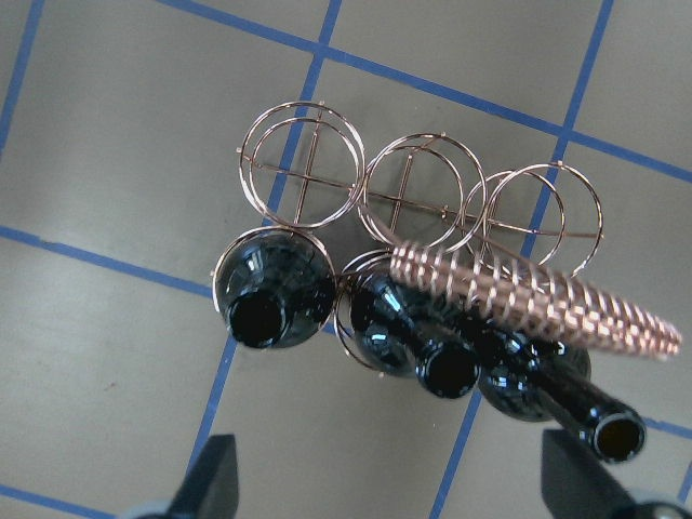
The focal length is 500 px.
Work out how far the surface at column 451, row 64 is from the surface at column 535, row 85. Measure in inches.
~3.2 inches
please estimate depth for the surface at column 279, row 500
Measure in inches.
~18.9 inches
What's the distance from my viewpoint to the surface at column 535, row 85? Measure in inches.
~18.0 inches
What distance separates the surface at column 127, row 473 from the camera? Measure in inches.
~18.5 inches
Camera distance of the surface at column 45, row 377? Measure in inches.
~18.0 inches
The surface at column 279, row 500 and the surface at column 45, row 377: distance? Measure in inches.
~9.7 inches
